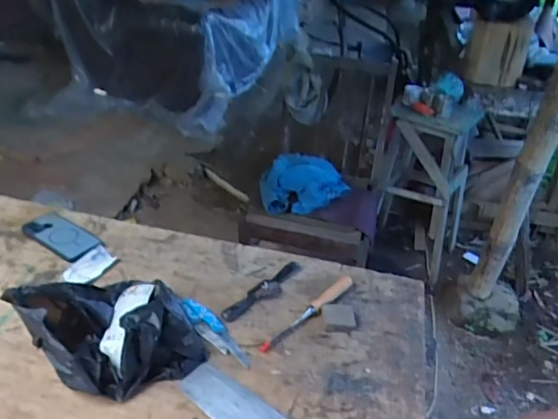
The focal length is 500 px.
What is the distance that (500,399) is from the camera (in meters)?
1.763

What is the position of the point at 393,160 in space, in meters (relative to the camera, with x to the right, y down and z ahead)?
(0.522, -0.220, 2.242)

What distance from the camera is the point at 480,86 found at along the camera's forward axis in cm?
222.7

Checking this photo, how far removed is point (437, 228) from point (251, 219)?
901 mm

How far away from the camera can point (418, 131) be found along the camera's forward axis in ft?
7.064

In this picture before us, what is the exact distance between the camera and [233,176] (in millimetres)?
2972

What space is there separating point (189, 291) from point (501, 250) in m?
1.381

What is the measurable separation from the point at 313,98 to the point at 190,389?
1.513m

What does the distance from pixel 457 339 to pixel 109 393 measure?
62.44 inches

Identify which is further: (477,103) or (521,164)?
(477,103)

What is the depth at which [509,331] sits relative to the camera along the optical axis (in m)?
2.011

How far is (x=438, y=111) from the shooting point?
206.4cm

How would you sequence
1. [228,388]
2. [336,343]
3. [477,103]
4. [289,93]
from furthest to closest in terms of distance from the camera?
[477,103]
[289,93]
[336,343]
[228,388]

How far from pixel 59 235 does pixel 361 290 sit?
0.630 metres

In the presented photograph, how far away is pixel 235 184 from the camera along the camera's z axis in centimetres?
291.6

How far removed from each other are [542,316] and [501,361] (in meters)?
0.402

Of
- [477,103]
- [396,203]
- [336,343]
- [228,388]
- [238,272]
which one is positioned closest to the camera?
[228,388]

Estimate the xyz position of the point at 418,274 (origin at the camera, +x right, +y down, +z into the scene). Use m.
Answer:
(0.669, 0.314, 2.334)

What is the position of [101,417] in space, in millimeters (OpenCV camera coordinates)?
(-258, 302, 727)

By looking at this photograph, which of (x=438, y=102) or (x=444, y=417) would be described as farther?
(x=438, y=102)

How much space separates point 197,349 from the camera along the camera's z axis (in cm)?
81.3

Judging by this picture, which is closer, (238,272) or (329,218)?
(238,272)

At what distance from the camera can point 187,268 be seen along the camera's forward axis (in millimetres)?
1011
